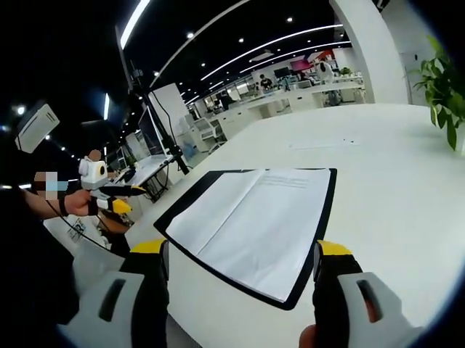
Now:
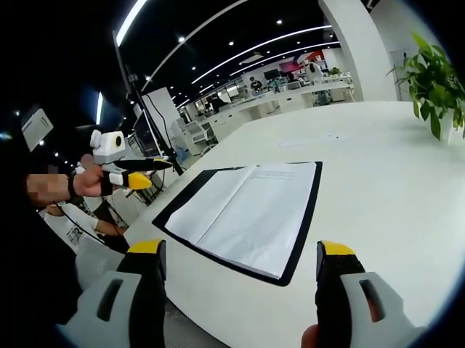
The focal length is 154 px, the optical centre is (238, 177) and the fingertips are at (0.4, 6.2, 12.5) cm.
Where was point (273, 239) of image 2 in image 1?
[281, 258]
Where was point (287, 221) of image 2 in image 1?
[297, 237]
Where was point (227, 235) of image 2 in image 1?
[230, 249]
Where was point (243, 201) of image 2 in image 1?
[249, 210]
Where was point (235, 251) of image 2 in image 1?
[239, 269]
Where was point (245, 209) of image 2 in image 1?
[251, 219]
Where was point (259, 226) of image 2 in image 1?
[266, 241]
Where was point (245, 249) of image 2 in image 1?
[250, 266]
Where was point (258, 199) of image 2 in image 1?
[266, 208]
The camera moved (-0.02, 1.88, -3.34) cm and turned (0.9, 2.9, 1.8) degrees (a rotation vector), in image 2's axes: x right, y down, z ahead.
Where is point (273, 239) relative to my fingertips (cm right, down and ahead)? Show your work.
In image 1: (281, 258)
Lens distortion: too large to triangulate
Depth by eye ≈ 23.0 cm
Right of the camera ≈ 5.6 cm
Down from the camera ≈ 10.2 cm
From the fingertips = (right, down, depth) - fingertips = (5.6, 10.2, 23.0) - (0.4, 6.2, 12.5) = (5.2, 4.0, 10.5) cm
Between the fingers? no
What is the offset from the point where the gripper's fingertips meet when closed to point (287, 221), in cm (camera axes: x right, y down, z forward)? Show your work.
In image 1: (297, 237)
Lens distortion: too large to triangulate
Depth by eye ≈ 25.3 cm
Right of the camera ≈ 8.6 cm
Down from the camera ≈ 7.8 cm
From the fingertips = (right, down, depth) - fingertips = (8.6, 7.8, 25.3) - (0.4, 6.2, 12.5) = (8.2, 1.6, 12.8) cm
Between the fingers? no
